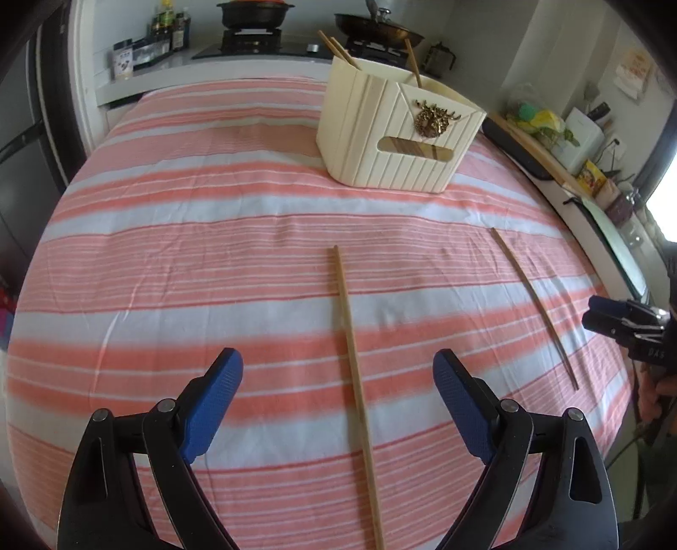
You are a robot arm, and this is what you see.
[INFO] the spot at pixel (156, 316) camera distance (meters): 0.15
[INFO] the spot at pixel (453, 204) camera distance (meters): 0.30
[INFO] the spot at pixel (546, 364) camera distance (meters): 0.19
